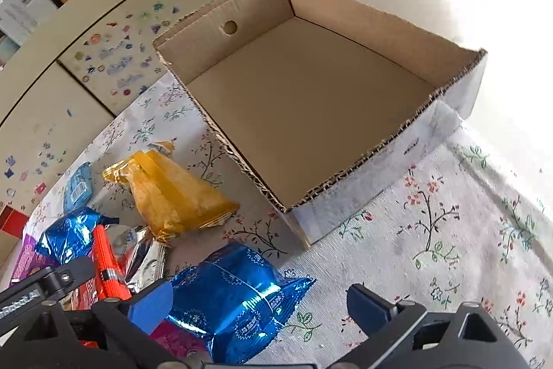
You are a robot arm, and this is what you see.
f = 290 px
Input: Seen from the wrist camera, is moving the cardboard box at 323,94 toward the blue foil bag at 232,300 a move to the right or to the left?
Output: left
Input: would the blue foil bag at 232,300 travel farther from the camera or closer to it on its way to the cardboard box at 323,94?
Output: farther
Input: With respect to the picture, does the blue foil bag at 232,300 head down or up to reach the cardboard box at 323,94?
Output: up
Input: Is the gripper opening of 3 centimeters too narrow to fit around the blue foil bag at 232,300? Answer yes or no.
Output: yes
